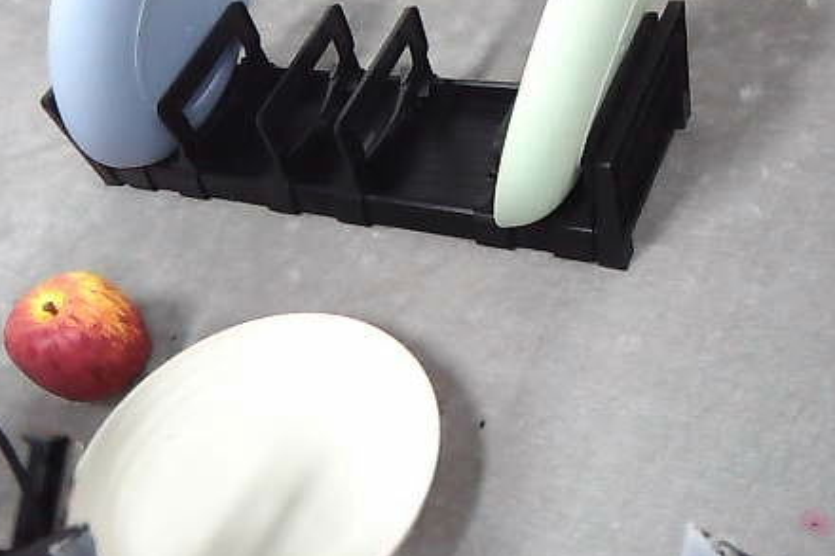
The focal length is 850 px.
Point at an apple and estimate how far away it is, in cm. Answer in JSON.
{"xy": [76, 336], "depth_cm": 48.0}
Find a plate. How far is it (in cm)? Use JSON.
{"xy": [257, 479], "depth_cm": 46.3}
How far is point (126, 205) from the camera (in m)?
0.618
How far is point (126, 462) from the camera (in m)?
0.475
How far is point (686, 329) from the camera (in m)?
0.435
